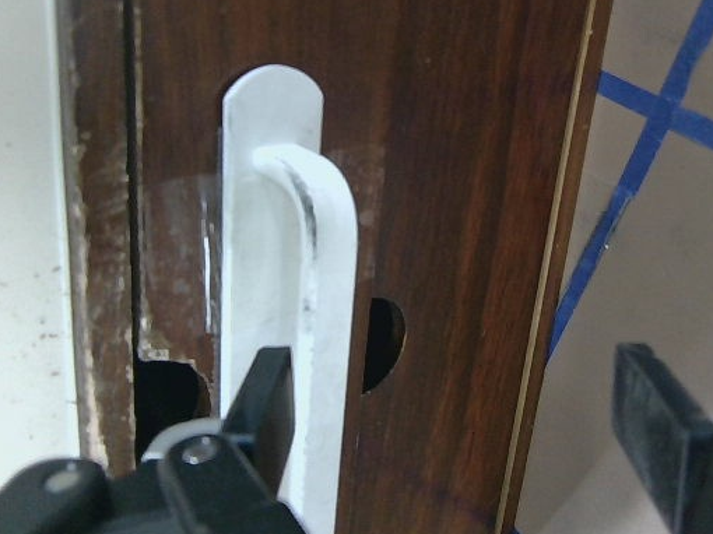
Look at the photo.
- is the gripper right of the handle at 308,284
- yes
